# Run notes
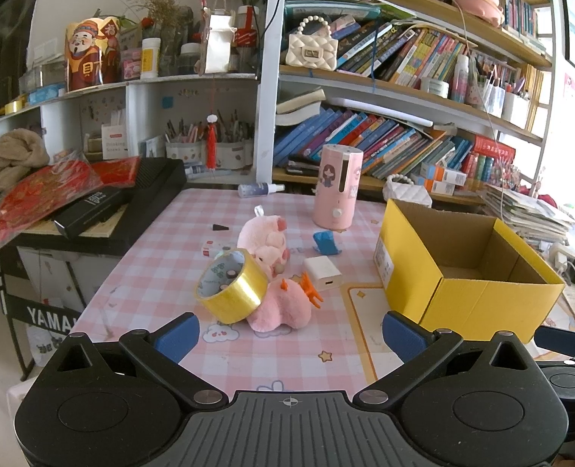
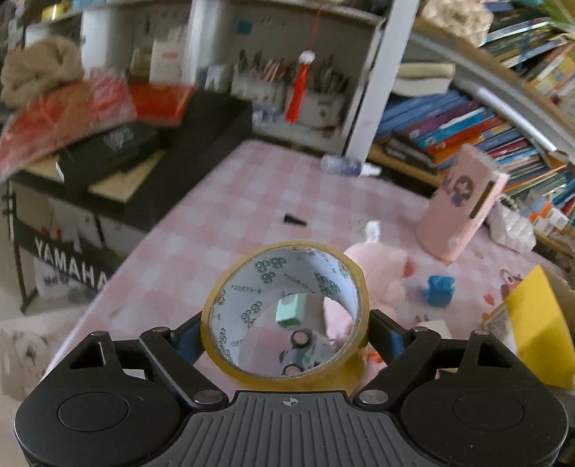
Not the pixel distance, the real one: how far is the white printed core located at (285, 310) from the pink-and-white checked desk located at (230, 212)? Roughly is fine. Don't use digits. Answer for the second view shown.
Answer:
one hundred sixty-six millimetres
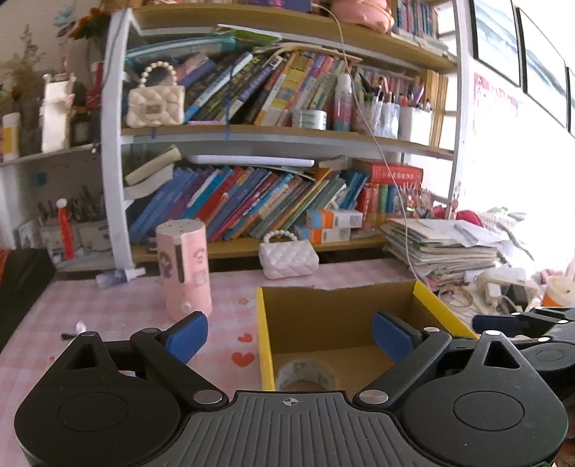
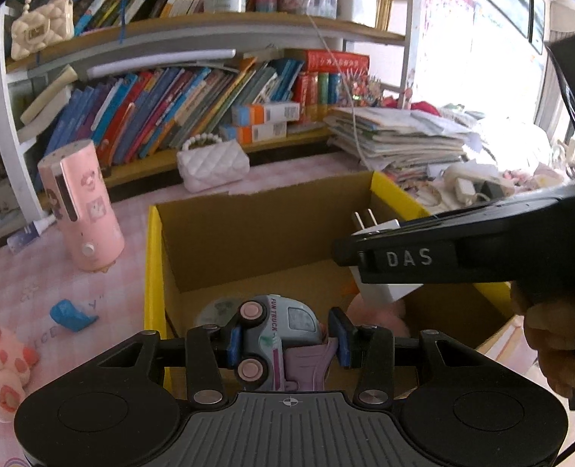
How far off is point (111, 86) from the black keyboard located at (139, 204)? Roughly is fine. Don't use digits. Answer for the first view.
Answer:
four hundred fifty millimetres
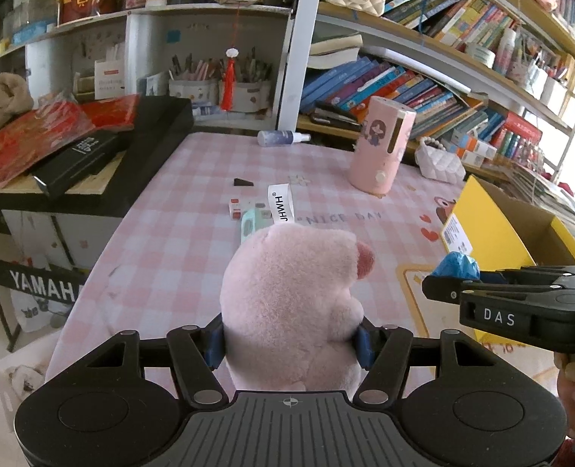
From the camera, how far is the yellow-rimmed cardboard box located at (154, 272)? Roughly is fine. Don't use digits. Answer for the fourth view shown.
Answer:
one hundred seventy-six millimetres
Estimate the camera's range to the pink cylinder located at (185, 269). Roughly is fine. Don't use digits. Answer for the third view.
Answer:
four hundred fourteen millimetres
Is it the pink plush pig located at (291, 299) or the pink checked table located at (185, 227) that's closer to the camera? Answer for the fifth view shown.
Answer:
the pink plush pig
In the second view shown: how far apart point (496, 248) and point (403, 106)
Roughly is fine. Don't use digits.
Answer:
three hundred fifty-six millimetres
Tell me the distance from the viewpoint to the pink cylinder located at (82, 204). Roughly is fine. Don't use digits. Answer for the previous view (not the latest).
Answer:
two hundred seventy-seven millimetres
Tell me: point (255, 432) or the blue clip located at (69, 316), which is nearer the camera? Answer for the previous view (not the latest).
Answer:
point (255, 432)
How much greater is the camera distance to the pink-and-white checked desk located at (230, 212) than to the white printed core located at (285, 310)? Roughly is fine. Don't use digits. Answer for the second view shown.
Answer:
one hundred fourteen millimetres
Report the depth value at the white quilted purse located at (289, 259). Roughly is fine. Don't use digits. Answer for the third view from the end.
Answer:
six hundred nineteen millimetres
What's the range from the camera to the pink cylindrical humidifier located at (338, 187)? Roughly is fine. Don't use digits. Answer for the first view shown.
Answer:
five hundred thirty-three millimetres
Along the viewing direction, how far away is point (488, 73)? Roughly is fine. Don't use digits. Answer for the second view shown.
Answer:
four hundred twenty-nine millimetres
